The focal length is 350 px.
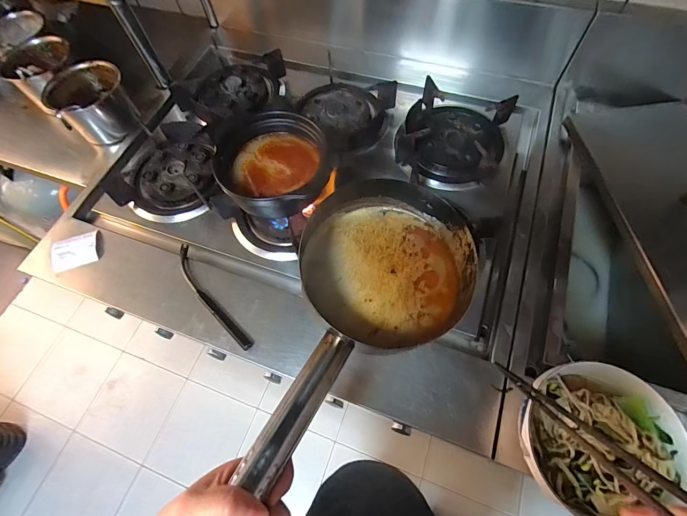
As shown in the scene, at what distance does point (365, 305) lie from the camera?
388 mm

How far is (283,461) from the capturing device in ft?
0.88

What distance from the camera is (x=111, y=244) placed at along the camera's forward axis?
65.1 cm

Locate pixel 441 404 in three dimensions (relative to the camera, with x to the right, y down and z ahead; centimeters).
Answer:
(14.0, 21.0, 49.8)

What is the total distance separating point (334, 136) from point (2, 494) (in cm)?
159.3

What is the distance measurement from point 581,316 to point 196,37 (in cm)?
127.4

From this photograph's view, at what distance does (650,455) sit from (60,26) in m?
1.65

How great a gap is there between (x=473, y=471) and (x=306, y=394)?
111.5 centimetres

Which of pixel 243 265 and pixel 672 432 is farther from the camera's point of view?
pixel 243 265

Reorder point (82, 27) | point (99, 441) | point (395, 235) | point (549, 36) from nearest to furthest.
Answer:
point (395, 235)
point (549, 36)
point (82, 27)
point (99, 441)

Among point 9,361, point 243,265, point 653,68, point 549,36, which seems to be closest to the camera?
point 243,265

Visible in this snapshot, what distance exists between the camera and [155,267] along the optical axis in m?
0.62

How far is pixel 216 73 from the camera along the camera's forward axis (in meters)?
0.83

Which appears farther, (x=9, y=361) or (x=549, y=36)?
(x=9, y=361)

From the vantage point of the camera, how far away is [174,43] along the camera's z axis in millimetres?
1019

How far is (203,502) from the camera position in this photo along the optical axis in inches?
8.93

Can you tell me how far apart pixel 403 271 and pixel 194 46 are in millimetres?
1063

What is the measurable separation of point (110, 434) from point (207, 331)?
3.558 feet

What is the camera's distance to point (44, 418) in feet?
4.17

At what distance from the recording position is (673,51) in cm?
66.3

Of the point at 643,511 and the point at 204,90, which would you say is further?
the point at 204,90

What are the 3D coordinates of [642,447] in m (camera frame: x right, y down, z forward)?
(0.333, 0.211, 0.387)

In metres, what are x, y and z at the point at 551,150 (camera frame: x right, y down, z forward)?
(0.410, -0.212, 0.686)
